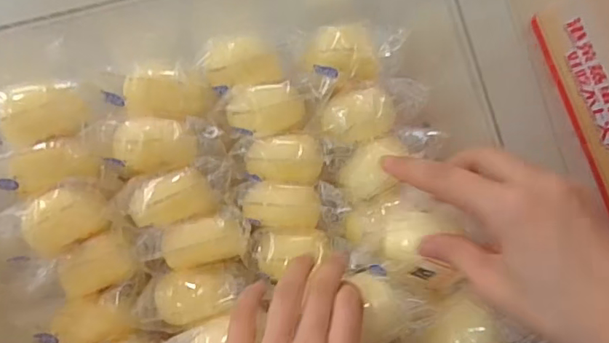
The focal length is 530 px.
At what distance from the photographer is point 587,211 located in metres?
0.243

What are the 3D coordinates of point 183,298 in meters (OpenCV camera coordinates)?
(-0.083, 0.089, 0.370)

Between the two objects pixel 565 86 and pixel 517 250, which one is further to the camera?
pixel 565 86

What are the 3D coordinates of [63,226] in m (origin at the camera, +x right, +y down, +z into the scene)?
(-0.159, 0.037, 0.362)

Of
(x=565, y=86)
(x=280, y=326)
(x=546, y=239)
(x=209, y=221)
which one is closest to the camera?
(x=546, y=239)

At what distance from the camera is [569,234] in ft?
0.779

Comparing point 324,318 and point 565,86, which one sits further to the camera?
point 565,86

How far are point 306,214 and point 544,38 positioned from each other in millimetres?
276

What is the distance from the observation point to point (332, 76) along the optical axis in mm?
391

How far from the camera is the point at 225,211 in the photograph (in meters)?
0.372

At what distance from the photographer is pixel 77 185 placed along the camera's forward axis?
0.364 meters

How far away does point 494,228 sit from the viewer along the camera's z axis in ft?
0.815

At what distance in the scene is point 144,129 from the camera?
0.364m

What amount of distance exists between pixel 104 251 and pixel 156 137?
0.085 meters

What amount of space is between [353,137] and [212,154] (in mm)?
102

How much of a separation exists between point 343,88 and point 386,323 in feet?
0.571

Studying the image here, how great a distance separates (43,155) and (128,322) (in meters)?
0.126

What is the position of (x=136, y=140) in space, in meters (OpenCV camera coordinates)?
(-0.112, -0.020, 0.365)

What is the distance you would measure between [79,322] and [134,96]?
6.29 inches

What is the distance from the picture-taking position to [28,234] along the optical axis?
1.168 feet

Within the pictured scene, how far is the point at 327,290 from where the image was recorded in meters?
0.296

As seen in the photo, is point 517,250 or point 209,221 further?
point 209,221

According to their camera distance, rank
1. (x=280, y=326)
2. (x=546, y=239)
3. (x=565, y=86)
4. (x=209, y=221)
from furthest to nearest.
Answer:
(x=565, y=86), (x=209, y=221), (x=280, y=326), (x=546, y=239)
